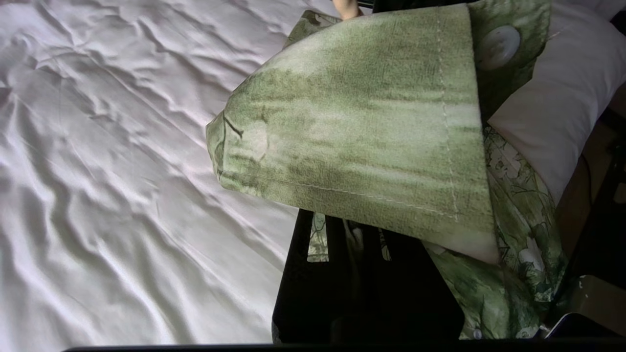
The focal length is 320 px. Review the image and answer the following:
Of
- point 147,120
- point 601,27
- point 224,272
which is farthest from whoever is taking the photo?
point 601,27

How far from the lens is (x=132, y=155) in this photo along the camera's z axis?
1.301ft

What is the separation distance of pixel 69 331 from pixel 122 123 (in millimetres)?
243

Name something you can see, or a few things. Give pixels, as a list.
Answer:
- collar [366,121]

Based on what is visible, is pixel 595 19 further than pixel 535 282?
Yes

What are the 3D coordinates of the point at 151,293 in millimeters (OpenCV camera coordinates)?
(-167, 117, 331)

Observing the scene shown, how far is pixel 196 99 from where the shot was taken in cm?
42.2

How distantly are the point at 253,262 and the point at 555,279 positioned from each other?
1.251 ft

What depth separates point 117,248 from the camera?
352mm

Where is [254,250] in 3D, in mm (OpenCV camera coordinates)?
(-63, 77, 358)

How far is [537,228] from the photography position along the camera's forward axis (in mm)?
395

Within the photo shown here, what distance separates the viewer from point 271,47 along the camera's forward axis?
0.46 meters

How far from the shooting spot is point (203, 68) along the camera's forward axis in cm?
43.9

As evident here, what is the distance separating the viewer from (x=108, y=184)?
0.38 metres

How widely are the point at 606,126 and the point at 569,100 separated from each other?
0.84 meters

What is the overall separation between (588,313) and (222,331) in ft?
1.32

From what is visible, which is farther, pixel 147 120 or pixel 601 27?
pixel 601 27

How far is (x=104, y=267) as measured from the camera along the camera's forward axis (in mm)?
343
